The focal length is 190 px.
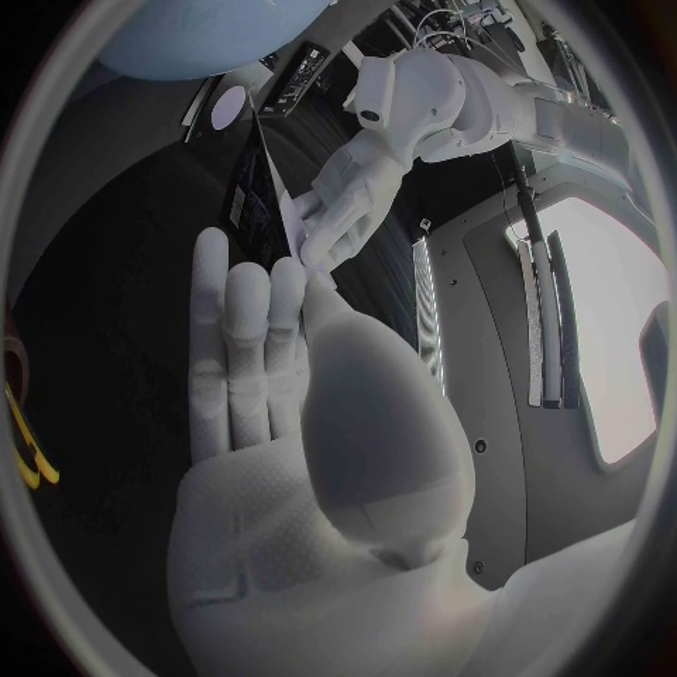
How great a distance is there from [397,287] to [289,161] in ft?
3.982

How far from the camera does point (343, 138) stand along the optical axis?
1.666 meters

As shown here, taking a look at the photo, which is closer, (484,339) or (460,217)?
(484,339)

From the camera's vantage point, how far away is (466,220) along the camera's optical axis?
1.950m

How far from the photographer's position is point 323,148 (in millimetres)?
1247

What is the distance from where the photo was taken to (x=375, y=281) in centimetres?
133.9

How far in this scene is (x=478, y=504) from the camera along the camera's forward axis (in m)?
0.796

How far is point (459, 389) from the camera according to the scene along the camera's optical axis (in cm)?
125.5

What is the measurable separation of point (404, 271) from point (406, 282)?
103 millimetres

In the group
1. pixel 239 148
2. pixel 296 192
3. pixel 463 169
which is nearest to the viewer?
pixel 239 148

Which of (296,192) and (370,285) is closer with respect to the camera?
(296,192)

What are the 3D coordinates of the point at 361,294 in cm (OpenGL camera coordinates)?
(17.8, 21.8, -115.8)

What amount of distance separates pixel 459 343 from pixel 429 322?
39.0 cm

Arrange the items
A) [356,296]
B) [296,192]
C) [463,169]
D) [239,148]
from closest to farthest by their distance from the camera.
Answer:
[239,148] → [296,192] → [356,296] → [463,169]

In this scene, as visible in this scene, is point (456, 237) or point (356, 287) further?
point (456, 237)

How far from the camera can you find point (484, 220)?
172.2 cm

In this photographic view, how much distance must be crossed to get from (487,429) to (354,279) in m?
1.207

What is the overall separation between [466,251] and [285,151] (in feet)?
6.534

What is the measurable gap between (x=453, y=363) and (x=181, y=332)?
5.666ft

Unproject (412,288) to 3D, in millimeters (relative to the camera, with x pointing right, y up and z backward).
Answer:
(912, 453, -2036)

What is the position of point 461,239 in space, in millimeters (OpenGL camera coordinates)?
(1567, 963, -1877)

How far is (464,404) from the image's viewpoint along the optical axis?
3.849ft

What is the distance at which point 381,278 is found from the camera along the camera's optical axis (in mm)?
1432
